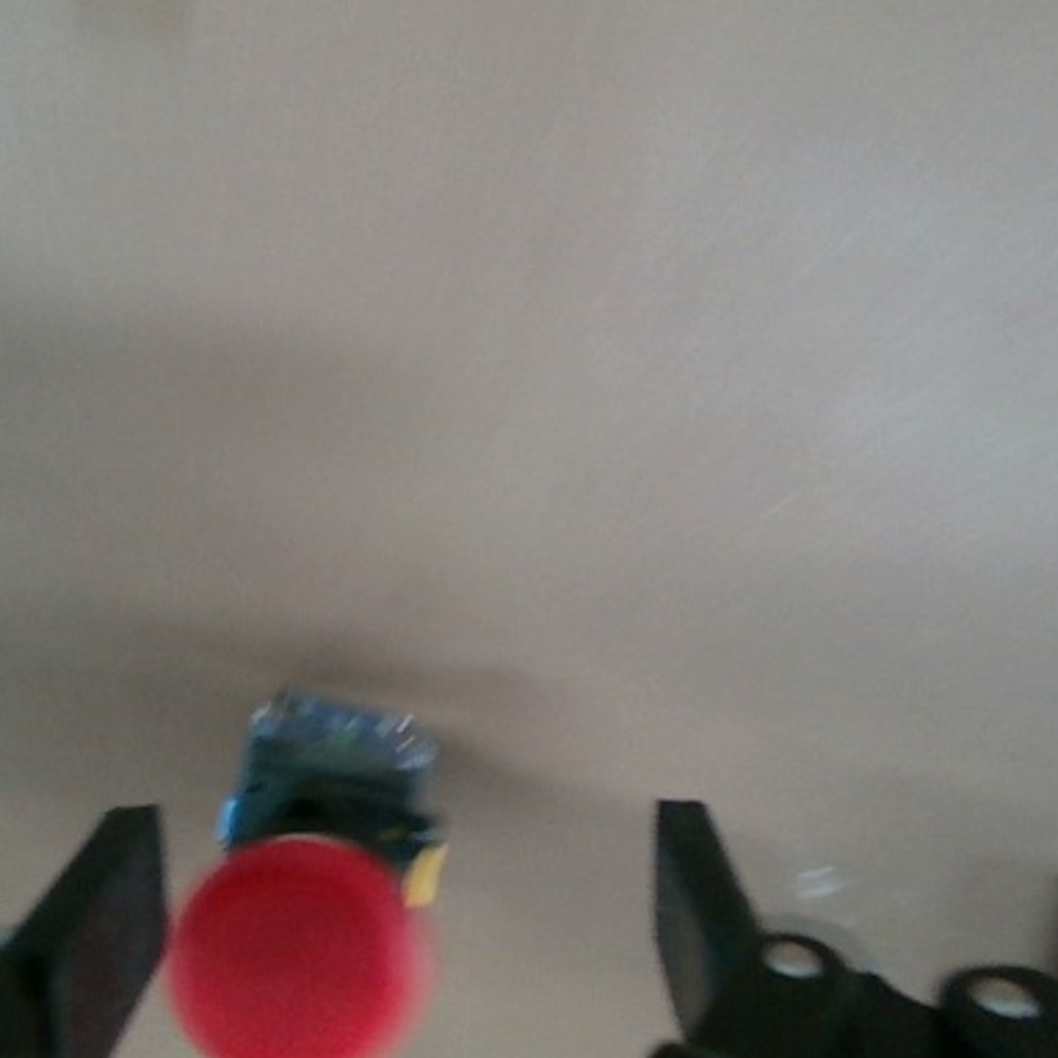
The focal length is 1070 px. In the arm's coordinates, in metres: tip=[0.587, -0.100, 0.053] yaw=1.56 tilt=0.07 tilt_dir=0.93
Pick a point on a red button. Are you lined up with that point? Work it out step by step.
Red button: at (296, 959)
Spot straight below the gripper: (411, 812)
Gap right in the picture ≈ -0.016 m
Gap up in the picture ≈ -0.008 m
Picture right, in the arm's axes = (cos(yaw), sin(yaw)) = (cos(1.56), sin(1.56)) = (0.011, 1.000)
Picture up, in the arm's axes = (-sin(yaw), cos(yaw)) = (-1.000, 0.011)
Move = gap right · picture right + gap up · picture up = -0.016 · (0.011, 1.000) + (-0.008) · (-1.000, 0.011) = (0.008, -0.016) m
New position = tip + move = (0.587, -0.100) + (0.008, -0.016) = (0.595, -0.116) m
Distance to move = √(0.008² + (-0.016)²) = 0.018 m
Lined up (within 0.02 m)? 0.018 < 0.02, so yes
